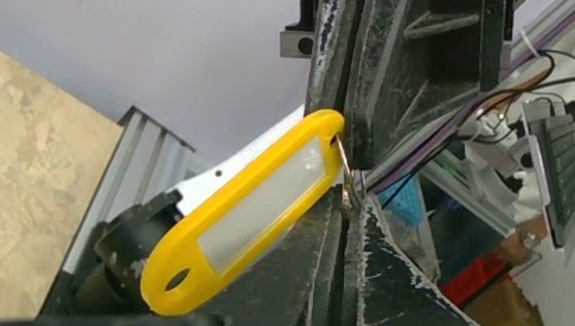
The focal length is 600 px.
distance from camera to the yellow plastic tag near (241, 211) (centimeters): 13.4
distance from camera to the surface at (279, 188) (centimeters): 13.1
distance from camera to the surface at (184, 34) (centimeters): 74.4
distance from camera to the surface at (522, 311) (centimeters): 260.6
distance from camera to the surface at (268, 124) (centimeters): 81.9
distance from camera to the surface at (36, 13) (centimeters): 73.2
